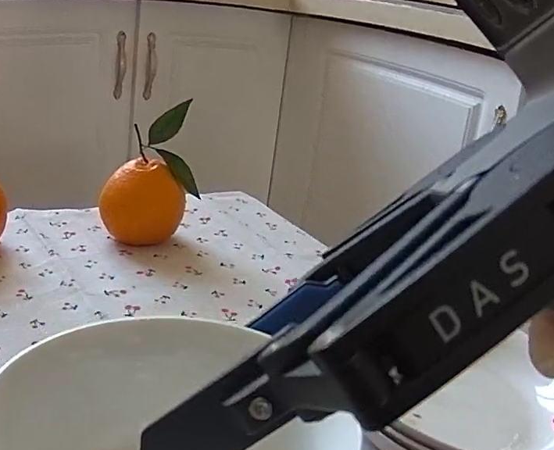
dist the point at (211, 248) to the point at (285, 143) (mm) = 897
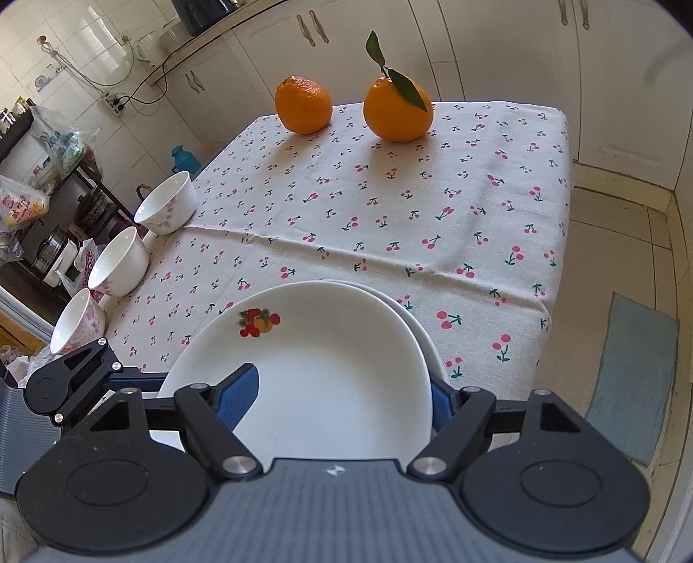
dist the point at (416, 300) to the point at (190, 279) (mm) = 265
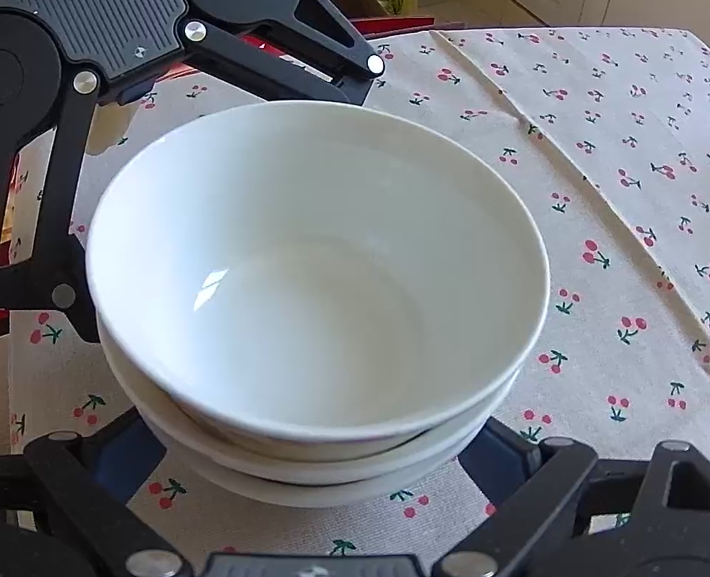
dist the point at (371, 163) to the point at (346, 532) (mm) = 118
